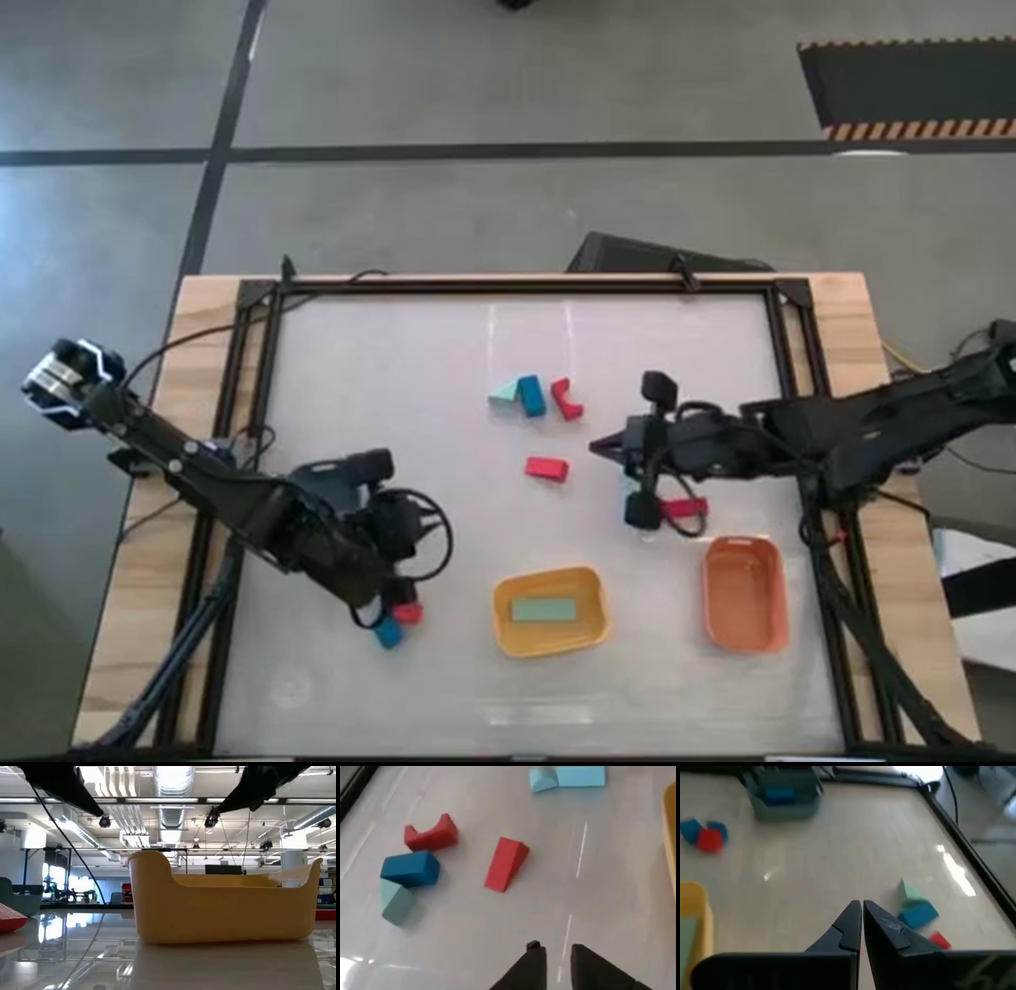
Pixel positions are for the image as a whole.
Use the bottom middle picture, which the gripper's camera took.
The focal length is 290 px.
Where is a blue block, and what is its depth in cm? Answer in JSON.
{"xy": [410, 869], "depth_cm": 32.9}
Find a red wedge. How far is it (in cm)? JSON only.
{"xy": [505, 862], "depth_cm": 31.4}
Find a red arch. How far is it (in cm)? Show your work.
Position in the image: (431, 833)
Edges: (405, 843), (456, 827)
Size in pixels = √((456 − 405)² + (843 − 827)²) = 53 px
Actual size ≈ 6.6 cm
Distance = focal length × actual size / size in pixels = 290 × 6.6 / 53 = 36.1 cm
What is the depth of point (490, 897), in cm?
31.5
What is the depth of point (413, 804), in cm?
43.5
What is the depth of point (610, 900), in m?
0.278
